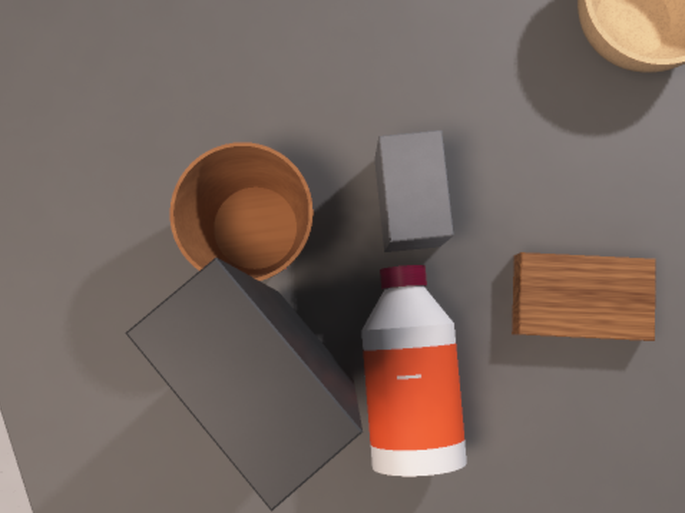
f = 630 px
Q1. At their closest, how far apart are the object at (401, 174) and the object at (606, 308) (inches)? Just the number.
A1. 2.1

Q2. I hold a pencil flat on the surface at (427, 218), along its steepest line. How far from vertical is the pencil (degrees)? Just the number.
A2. 90

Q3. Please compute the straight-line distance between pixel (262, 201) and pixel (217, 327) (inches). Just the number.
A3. 9.2

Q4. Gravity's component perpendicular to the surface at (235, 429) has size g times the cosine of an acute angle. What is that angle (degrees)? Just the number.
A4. 0

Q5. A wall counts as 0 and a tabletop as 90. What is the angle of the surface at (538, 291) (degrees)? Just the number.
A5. 90

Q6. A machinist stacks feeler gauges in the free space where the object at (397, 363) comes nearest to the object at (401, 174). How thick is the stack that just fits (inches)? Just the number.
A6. 0.6

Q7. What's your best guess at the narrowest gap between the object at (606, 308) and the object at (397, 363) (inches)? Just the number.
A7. 1.8

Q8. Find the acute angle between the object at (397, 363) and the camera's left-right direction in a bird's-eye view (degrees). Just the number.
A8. 86

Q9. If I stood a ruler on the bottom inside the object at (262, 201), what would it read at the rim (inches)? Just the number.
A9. 2.4

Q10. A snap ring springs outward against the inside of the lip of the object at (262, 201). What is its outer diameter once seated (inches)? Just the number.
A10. 3.3

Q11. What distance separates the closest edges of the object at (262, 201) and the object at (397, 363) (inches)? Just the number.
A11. 2.1

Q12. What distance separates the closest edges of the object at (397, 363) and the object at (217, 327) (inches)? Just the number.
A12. 0.3

